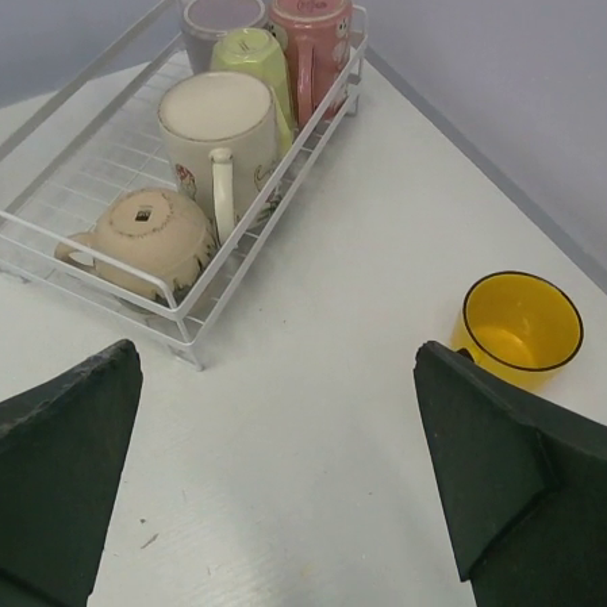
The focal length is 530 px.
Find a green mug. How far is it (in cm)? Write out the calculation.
Pixel: (254, 64)
Opposite edges: (226, 33), (292, 114)
Size in the image = sqrt((292 - 226)^2 + (114 - 33)^2) = 104 px
Real size: about 9.9 cm
Depth = focal length * real size / size in the image = 530 * 9.9 / 104 = 50.5 cm
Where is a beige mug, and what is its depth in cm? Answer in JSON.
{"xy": [139, 239], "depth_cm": 39.7}
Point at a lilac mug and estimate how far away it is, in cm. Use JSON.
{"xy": [223, 14], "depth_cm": 57.6}
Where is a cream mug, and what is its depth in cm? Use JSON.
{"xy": [216, 118], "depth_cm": 43.7}
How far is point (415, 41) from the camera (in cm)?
67.1
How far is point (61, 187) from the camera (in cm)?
61.8
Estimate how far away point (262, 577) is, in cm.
38.2
